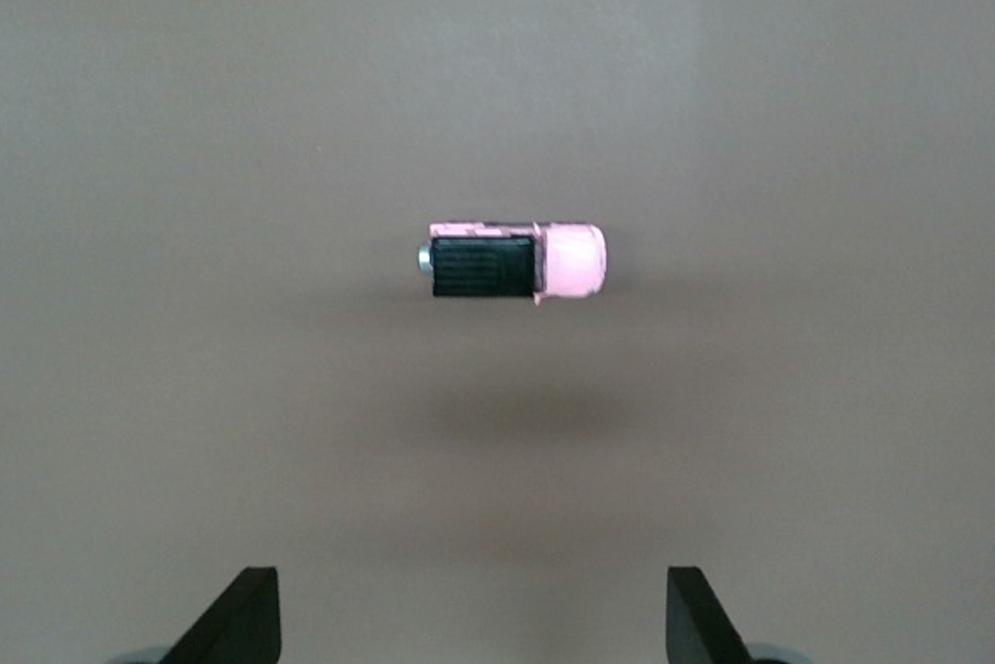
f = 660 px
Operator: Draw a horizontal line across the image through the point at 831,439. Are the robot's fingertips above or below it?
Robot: The robot's fingertips appear below the point at 831,439 in the image.
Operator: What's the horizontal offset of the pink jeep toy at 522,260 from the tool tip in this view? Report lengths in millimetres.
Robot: Roughly 14 millimeters right for the pink jeep toy at 522,260.
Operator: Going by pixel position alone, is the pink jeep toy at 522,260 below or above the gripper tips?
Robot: The pink jeep toy at 522,260 appears above the gripper tips in the frame.
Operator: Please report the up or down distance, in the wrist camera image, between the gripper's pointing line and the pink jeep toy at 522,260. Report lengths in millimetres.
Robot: 83 millimeters up relative to the gripper axis.
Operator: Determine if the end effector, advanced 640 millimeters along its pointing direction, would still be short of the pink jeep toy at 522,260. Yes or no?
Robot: no
